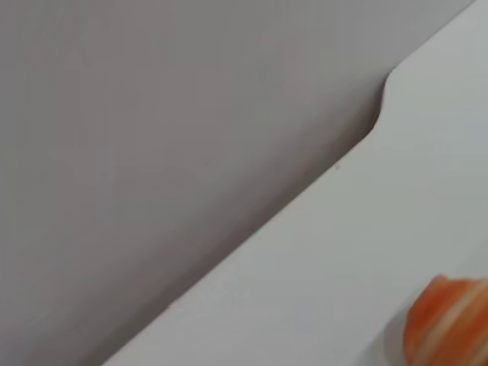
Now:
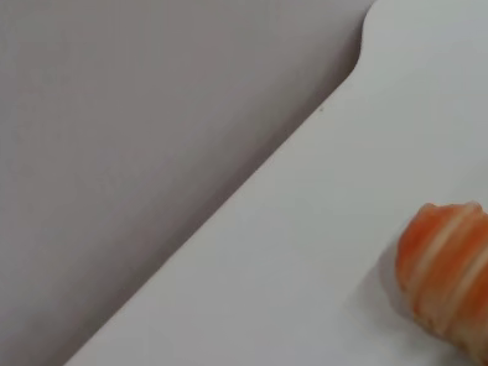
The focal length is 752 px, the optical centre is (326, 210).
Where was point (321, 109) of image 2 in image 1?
[335, 169]
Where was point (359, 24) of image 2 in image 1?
[381, 85]
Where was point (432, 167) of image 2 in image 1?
[445, 238]
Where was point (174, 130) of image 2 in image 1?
[186, 178]
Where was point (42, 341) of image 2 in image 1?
out of view
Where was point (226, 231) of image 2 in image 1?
[228, 286]
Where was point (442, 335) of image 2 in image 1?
out of view
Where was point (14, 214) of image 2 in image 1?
[14, 252]
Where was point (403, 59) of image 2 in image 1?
[421, 126]
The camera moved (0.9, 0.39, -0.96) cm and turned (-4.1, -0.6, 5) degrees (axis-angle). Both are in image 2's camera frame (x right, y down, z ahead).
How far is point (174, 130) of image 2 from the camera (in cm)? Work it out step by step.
In image 1: (186, 178)
Lens distortion: small
Corrected for the turn = (186, 178) rotated by (4.1, 0.6, -5) degrees = (189, 136)
Shift in x = 189 − 174 = 15 px
Pixels from centre = 189 − 326 = -137 px
Depth = (focal length × move right − pixels from centre × move ahead) / shift = (752 × 0.9 − (-137) × (-0.96)) / 15 = (676.8 − 131.52) / 15 = 545.28 / 15 = 36.4 cm
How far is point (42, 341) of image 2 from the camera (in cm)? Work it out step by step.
In image 1: out of view, so can't triangulate
Estimated depth ≈ 36.3 cm
